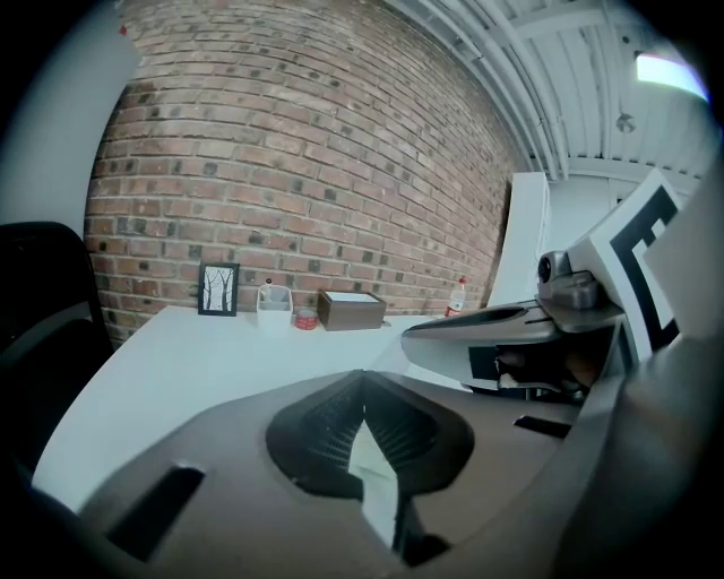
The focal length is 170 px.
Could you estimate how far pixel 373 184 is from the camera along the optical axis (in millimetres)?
553

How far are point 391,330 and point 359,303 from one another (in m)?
0.171

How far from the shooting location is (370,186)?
0.548 meters

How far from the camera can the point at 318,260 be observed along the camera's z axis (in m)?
0.544

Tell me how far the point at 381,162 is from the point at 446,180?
0.380 m

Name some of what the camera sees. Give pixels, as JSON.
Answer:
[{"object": "wipe", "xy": [375, 476]}]

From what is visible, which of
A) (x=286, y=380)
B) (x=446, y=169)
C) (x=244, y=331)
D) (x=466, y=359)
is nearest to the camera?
(x=466, y=359)

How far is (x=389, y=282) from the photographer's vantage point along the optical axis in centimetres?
70.7

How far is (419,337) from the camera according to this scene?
0.357 feet

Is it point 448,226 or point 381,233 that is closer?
point 381,233

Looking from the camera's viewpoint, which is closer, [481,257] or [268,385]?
[268,385]

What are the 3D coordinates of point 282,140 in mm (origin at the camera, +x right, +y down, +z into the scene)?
(-232, -428, 380)

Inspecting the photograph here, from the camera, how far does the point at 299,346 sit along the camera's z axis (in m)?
0.386

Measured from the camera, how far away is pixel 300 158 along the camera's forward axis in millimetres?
422

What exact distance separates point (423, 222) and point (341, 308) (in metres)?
0.528

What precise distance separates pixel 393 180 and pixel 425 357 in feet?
2.159

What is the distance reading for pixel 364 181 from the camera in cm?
53.4

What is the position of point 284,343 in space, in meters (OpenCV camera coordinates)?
(-0.187, 0.136, 0.382)
